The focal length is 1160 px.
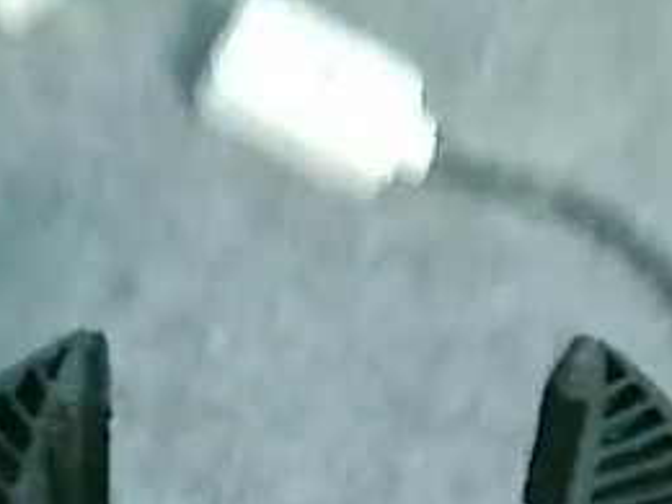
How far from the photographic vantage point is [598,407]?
0.119 m

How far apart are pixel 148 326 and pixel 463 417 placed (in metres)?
0.074

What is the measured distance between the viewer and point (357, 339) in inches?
10.62

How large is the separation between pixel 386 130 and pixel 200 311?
2.43 inches

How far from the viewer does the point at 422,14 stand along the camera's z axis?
0.319m

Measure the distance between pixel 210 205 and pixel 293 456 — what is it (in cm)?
6.1

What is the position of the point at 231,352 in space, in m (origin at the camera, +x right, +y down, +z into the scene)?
(-0.023, 0.022, 0.259)

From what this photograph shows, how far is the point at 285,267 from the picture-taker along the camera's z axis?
0.893 ft

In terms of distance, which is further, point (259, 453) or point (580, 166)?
point (580, 166)

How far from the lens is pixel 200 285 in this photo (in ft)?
0.864

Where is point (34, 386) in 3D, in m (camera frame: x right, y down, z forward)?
(-0.031, 0.014, 0.118)

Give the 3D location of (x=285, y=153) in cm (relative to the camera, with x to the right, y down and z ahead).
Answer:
(-1.2, -2.4, 28.5)

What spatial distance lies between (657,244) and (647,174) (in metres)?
0.021

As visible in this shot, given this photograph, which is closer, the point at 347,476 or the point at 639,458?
the point at 639,458

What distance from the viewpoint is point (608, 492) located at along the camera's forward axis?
108 millimetres

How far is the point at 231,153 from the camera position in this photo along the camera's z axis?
281mm

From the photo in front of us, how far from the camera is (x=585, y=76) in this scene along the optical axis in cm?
32.6

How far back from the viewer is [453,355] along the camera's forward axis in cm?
27.5

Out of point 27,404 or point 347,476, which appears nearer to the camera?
point 27,404

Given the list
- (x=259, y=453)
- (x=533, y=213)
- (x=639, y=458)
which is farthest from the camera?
(x=533, y=213)

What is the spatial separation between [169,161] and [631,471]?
0.599 feet

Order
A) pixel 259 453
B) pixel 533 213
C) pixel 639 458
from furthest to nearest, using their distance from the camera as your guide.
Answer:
pixel 533 213, pixel 259 453, pixel 639 458

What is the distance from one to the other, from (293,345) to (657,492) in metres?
0.161
